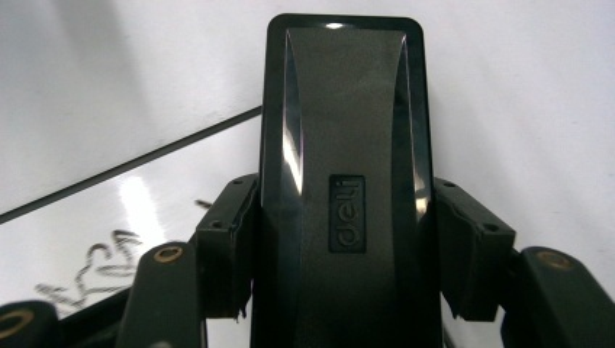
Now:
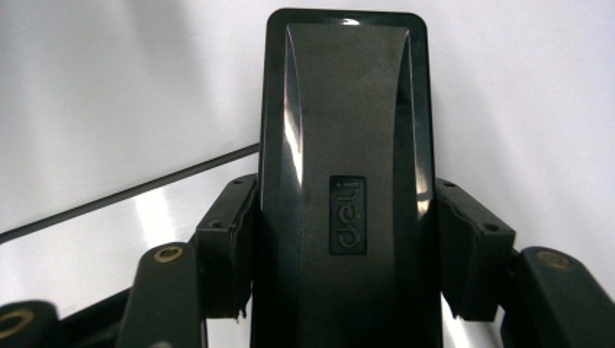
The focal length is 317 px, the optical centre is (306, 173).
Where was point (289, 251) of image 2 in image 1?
moved
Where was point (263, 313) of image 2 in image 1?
on the gripper
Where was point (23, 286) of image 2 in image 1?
out of view
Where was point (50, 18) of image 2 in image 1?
out of view
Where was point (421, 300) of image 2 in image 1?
on the gripper
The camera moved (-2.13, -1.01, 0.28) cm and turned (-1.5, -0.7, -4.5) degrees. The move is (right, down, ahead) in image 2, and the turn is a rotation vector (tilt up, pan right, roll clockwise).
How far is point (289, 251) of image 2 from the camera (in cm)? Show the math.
Match in image 1: it moved, so can't triangulate
Depth ≈ 7.6 cm
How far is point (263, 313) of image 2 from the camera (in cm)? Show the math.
Match in image 1: it moves with the camera, so can't triangulate
Depth ≈ 7.4 cm
